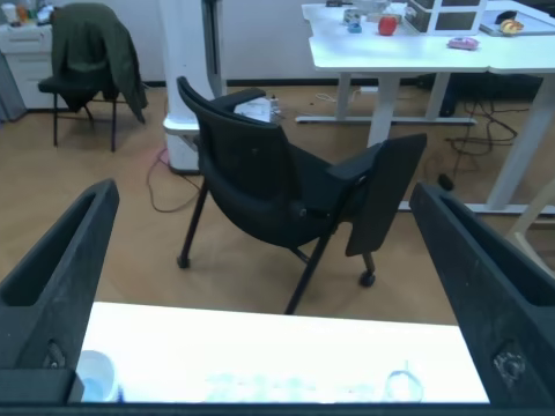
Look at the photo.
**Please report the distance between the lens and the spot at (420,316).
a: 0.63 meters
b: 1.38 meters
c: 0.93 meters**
b

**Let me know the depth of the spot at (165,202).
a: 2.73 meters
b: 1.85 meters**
b

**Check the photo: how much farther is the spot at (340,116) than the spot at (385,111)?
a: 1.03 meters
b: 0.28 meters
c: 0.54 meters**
a

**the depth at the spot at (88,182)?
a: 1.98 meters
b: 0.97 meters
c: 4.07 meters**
a

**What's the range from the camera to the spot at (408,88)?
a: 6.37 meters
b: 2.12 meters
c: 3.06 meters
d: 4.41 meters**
c

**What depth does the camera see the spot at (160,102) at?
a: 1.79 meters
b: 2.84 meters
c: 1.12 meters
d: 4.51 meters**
b

